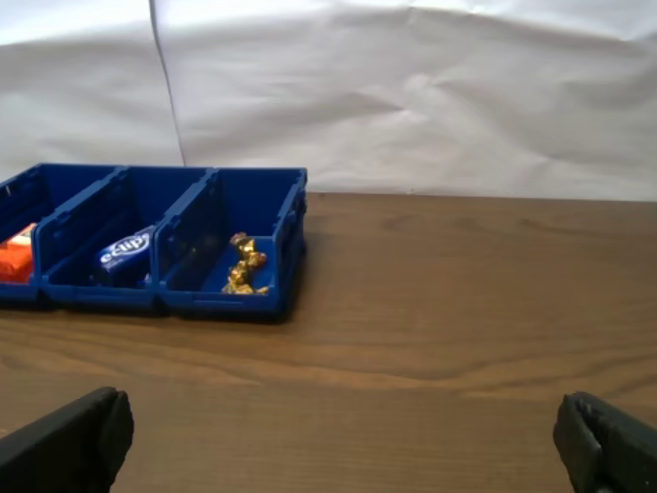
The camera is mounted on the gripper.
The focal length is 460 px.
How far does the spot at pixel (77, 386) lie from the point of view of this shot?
Around 33.3 cm.

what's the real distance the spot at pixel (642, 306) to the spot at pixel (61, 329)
Around 50.0 cm.

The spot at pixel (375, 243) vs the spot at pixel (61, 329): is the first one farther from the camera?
Yep.

